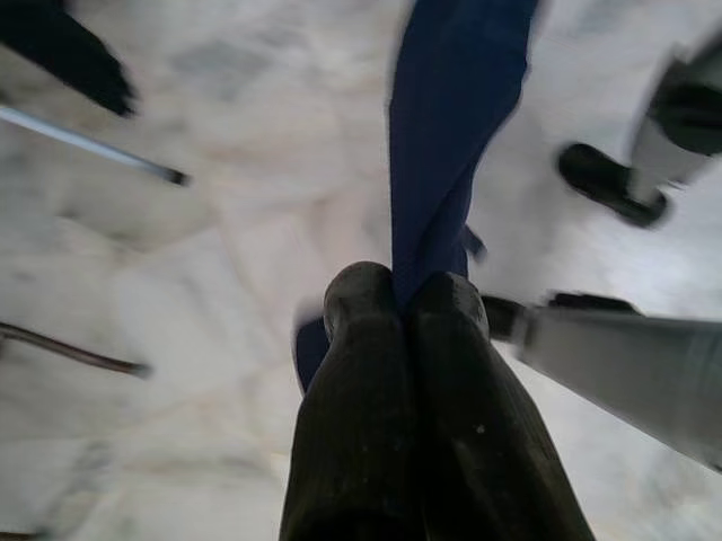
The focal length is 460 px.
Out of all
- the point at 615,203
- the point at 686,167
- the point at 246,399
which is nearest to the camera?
the point at 686,167

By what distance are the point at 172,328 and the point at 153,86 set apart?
0.468m

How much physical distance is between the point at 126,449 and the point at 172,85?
0.706 meters

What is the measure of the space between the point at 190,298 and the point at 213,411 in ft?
0.713

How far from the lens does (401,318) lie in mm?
78

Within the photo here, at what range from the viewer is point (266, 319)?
33.01 inches

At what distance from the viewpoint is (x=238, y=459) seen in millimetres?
845

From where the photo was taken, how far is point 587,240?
74.0cm

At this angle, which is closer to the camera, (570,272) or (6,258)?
(570,272)

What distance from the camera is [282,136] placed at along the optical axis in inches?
33.46

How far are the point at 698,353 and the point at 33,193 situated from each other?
3.583 feet

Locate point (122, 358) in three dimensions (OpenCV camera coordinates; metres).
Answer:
(-0.470, 0.172, 0.876)

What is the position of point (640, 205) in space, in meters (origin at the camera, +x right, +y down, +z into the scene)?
(0.408, -0.096, 0.683)

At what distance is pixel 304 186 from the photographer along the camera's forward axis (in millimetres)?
841

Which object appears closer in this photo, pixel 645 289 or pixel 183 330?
pixel 645 289

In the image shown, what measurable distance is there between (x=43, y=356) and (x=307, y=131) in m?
0.684

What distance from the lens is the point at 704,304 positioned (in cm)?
71.2

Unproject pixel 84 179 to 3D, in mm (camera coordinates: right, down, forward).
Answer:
(-555, -177, 892)

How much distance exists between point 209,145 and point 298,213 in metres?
0.219

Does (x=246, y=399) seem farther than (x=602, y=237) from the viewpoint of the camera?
Yes

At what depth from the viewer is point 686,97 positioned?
400 millimetres

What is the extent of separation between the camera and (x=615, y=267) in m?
0.732

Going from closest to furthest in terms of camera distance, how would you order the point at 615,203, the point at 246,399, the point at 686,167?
the point at 686,167 < the point at 615,203 < the point at 246,399
